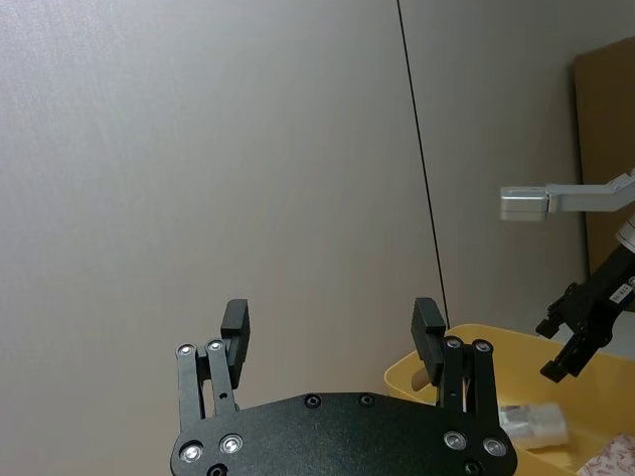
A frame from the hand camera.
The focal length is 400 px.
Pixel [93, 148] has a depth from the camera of 341 mm.
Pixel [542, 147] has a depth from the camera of 743 mm.
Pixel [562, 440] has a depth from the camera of 491 mm.
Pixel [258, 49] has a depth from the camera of 421 mm.
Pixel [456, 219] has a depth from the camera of 614 mm.
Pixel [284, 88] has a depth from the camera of 440 mm.
